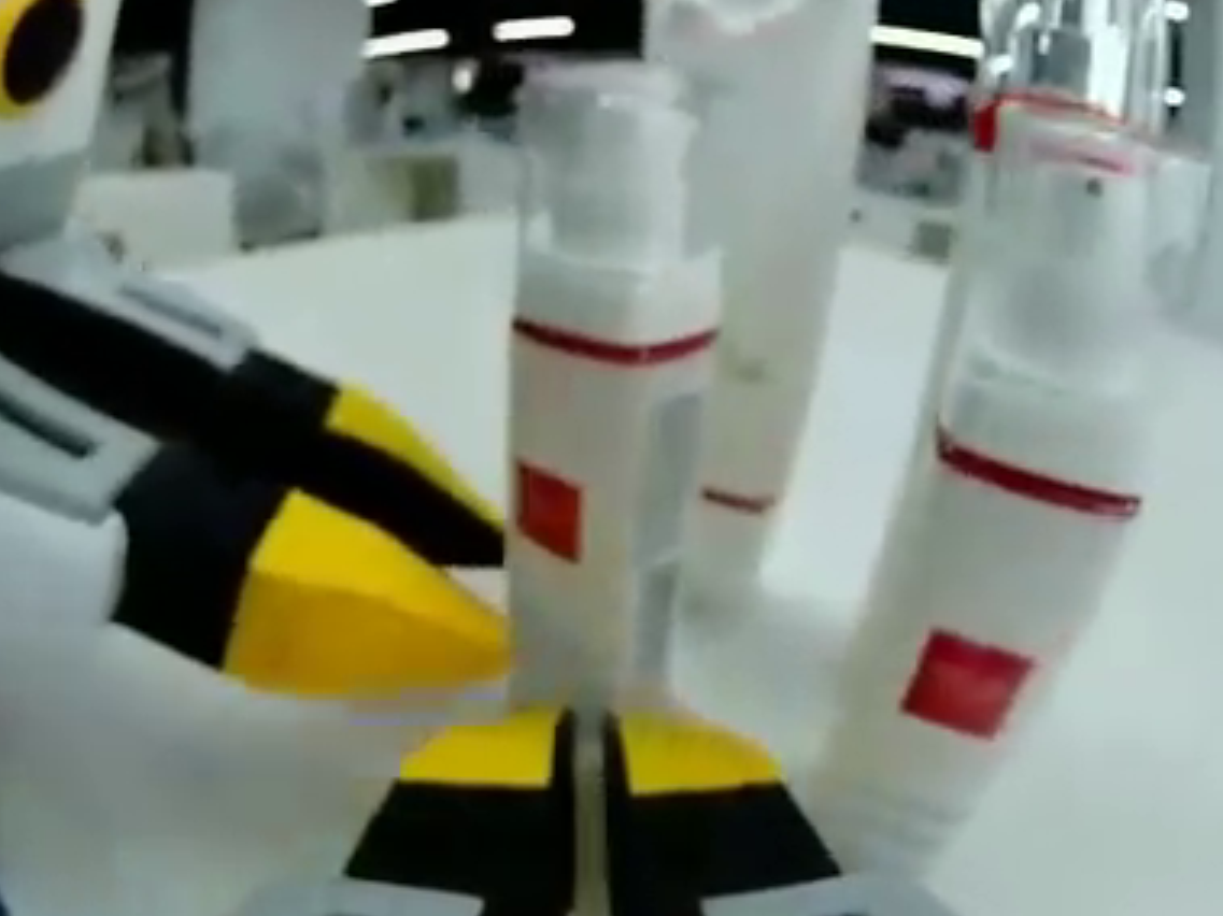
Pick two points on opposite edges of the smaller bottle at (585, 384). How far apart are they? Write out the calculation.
Actual span ≈ 2.9 cm
Opposite edges: (512, 381), (706, 391)
Span in pixels = √((706 − 512)² + (391 − 381)²) = 194 px
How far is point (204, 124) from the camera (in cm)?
368.7
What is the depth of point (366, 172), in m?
3.334
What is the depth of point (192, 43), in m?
3.576
